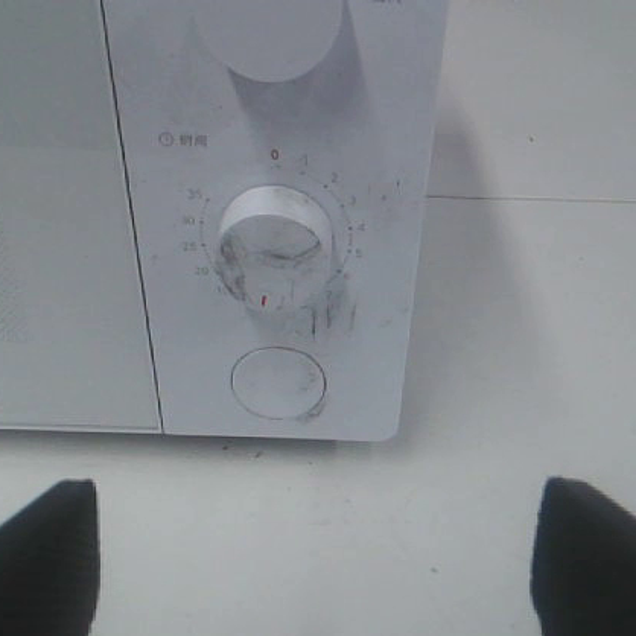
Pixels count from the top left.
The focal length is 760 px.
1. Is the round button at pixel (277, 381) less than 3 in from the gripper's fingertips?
No.
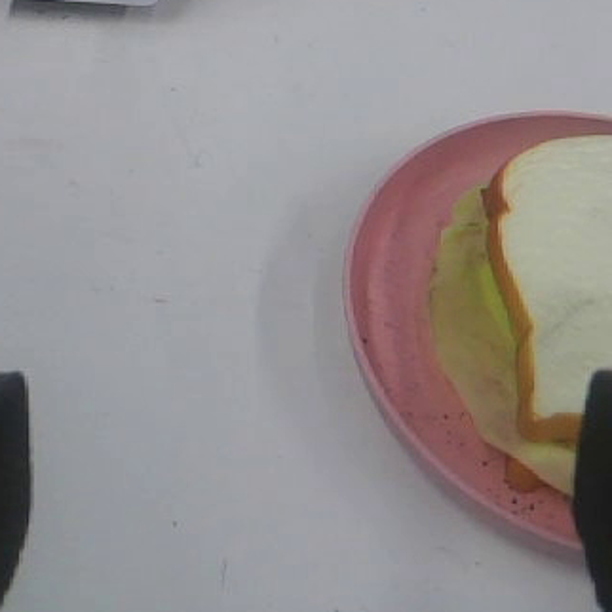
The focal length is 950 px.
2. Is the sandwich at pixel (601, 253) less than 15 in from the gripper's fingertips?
Yes.
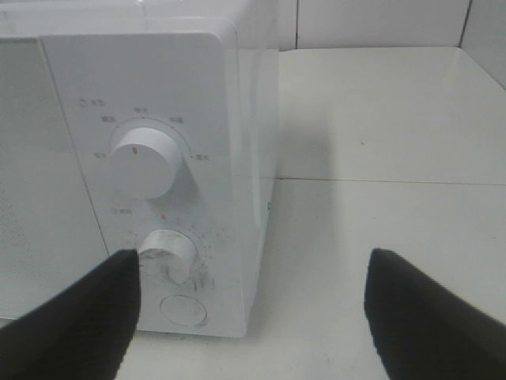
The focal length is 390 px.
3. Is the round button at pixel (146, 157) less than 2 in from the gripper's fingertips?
No.
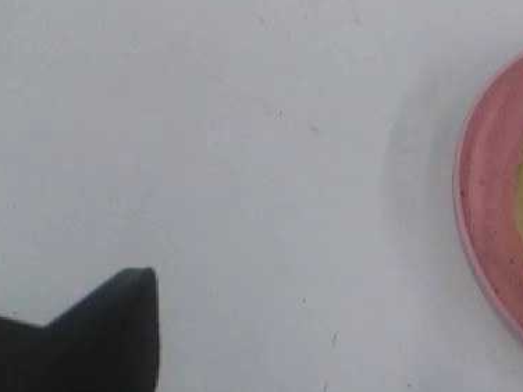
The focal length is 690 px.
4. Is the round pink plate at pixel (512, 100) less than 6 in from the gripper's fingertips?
No.
